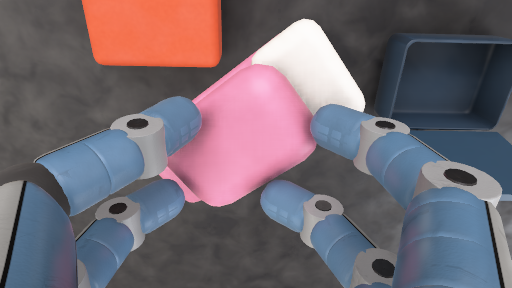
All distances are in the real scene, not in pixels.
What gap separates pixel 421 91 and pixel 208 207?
1.084 feet

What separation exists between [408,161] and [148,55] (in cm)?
28.8

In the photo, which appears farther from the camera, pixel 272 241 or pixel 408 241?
pixel 272 241

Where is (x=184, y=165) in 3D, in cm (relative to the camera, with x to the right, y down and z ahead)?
(-3.2, 1.0, 13.7)

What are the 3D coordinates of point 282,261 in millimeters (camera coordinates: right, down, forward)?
(45, 197, 520)

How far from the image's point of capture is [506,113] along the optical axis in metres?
0.406

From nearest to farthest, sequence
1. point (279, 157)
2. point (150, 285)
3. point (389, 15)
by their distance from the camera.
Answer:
point (279, 157)
point (389, 15)
point (150, 285)

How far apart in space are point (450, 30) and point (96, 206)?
52.2 cm

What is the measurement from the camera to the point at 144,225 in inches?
4.87

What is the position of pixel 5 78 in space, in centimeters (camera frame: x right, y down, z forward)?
(-29.9, -7.8, 37.0)

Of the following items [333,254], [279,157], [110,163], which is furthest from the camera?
[279,157]

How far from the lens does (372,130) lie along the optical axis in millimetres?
103

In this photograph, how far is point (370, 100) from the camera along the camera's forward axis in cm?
39.3

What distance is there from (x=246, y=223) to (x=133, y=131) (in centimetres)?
40.7

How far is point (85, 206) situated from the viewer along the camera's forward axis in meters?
0.083

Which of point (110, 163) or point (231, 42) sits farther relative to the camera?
point (231, 42)

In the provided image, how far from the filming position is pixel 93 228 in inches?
4.34

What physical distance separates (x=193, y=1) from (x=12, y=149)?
0.325m

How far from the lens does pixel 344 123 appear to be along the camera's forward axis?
11.3 cm

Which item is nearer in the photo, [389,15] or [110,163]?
[110,163]

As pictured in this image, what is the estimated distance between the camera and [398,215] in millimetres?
481

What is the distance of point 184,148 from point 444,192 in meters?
0.098

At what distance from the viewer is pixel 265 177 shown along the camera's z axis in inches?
5.47
